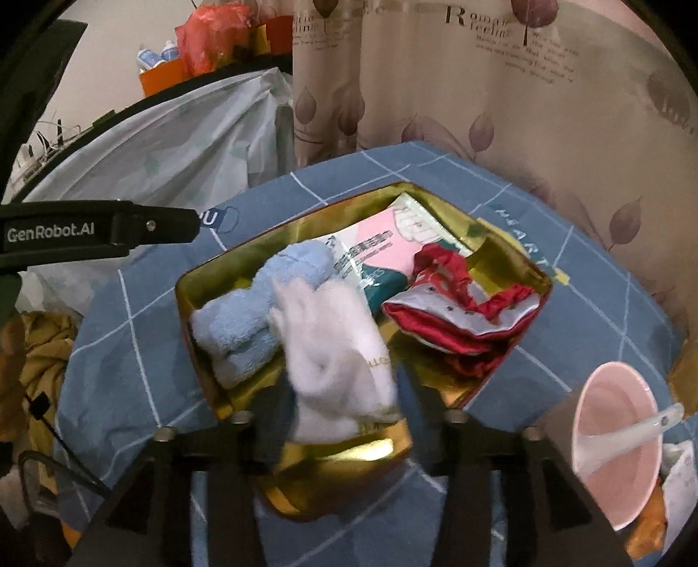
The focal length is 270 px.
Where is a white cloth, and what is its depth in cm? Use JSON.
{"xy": [338, 359], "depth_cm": 9.9}
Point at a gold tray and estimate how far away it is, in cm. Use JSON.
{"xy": [313, 477], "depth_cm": 13.0}
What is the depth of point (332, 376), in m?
0.095
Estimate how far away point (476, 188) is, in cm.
34.0
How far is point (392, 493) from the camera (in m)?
0.124
